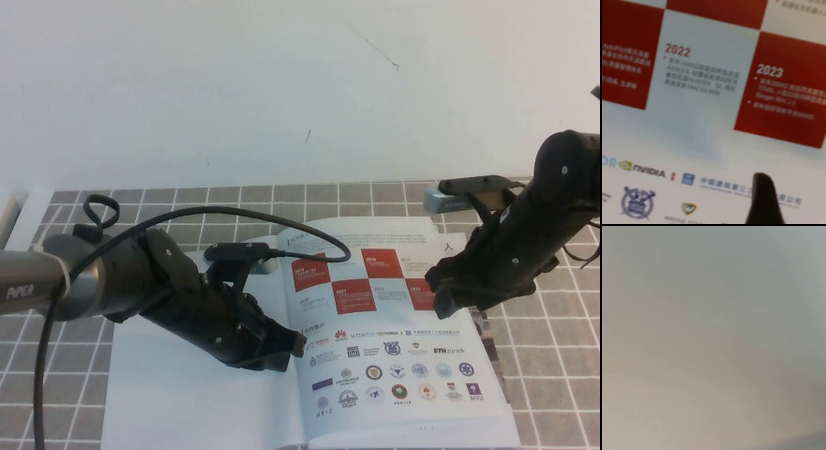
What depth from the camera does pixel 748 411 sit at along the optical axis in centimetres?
12.2

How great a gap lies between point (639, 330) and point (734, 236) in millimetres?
30

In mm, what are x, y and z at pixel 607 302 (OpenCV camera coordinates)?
(-22, -7, 110)

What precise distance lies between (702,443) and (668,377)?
0.017 meters

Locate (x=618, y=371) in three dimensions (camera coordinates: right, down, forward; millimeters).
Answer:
(-20, 7, 112)

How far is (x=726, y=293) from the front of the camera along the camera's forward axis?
0.392ft

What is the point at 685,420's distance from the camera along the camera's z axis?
0.386ft

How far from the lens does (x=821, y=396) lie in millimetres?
128

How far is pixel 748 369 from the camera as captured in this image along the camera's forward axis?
0.401ft

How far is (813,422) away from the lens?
0.128 m

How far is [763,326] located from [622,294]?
3.3cm

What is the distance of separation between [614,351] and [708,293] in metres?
0.024

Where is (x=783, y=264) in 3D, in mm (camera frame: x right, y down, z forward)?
(16, -17, 124)

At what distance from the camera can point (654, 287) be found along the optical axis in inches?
4.47

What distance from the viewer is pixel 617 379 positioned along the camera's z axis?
11.2 centimetres

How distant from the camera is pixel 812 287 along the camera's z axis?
0.127 meters

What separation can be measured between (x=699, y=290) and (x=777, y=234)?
23 mm
